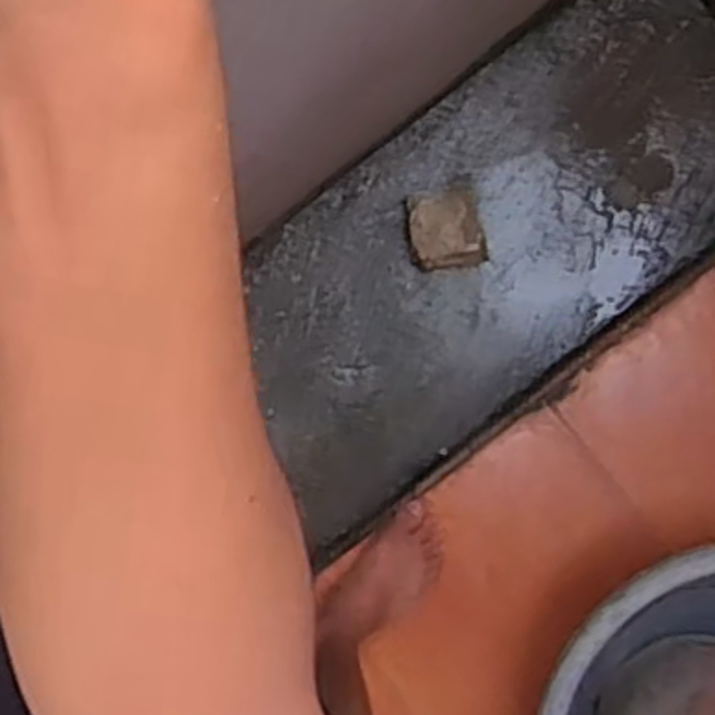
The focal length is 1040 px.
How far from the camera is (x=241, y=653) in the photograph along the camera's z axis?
0.28 m

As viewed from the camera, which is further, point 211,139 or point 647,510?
point 647,510

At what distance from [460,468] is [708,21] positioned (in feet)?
2.39

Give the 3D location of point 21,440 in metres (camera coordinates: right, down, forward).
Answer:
(-0.075, 0.018, 0.234)

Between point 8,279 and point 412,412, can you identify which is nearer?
point 8,279

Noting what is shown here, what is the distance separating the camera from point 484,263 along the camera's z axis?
4.836 ft

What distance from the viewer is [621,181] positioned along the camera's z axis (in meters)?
1.45

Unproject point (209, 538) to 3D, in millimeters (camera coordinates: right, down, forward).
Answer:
(-36, 43, 255)

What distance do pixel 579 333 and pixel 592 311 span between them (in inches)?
1.42

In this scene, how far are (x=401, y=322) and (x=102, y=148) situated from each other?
51.42 inches

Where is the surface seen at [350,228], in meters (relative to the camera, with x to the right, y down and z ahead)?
(-0.010, -0.184, 1.467)

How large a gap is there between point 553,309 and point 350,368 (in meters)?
0.30

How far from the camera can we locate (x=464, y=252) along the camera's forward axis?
1408mm

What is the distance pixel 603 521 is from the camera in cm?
146.3

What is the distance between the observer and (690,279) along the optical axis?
1.48 metres

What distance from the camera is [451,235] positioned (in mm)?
1410

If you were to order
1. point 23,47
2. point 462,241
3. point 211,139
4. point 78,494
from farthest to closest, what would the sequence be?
point 462,241 > point 78,494 > point 211,139 > point 23,47

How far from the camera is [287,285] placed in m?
1.49

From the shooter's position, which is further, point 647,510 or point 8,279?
point 647,510

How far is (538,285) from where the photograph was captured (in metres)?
1.47

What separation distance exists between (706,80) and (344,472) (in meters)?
0.76

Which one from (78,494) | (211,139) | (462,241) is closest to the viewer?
(211,139)

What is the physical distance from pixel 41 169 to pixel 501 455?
135.0 cm
